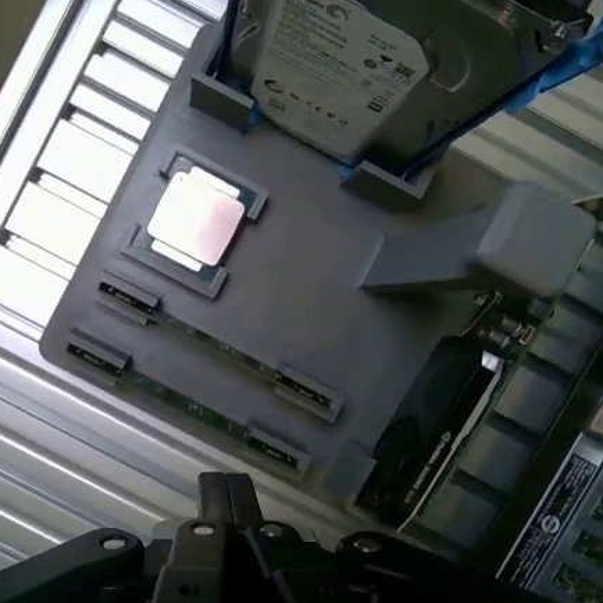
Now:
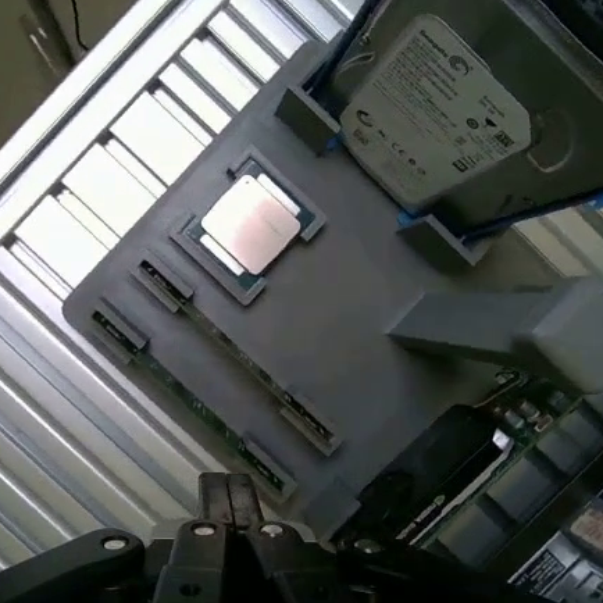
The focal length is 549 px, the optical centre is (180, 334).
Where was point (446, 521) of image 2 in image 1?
[459, 455]
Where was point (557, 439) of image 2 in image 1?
[555, 343]
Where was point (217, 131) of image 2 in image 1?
[140, 137]
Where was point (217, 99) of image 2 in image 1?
[132, 106]
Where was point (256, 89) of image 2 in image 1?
[167, 86]
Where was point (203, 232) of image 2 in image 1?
[152, 239]
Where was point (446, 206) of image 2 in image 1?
[378, 148]
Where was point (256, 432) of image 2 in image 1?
[259, 418]
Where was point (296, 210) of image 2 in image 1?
[236, 192]
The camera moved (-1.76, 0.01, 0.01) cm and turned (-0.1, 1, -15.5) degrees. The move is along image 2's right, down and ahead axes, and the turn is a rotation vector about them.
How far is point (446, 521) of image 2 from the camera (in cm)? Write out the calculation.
In image 1: (459, 455)
Lens distortion: small
With the camera's turn undone = (459, 455) rotated by (0.1, -1, 15.5) degrees = (405, 521)
Disparity in x = 405 − 446 = -41 px
Pixels from centre = 405 − 180 = 225 px
Depth = (focal length × move right − pixels from centre × move ahead) ÷ disparity = (549 × (-1.76) − 225 × 0.01) ÷ (-41) = (-966.24 − 2.25) ÷ (-41) = -968.49 ÷ (-41) = 23.6 cm
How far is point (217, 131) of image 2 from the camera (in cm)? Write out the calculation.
In image 1: (140, 137)
Lens distortion: small
With the camera's turn undone = (140, 137) rotated by (0.1, -1, 15.5) degrees = (185, 131)
Disparity in x = 185 − 217 = -32 px
Pixels from centre = 185 − 180 = 5 px
Depth = (focal length × move right − pixels from centre × move ahead) ÷ disparity = (549 × (-1.76) − 5 × 0.01) ÷ (-32) = (-966.24 − 0.05) ÷ (-32) = -966.29 ÷ (-32) = 30.2 cm
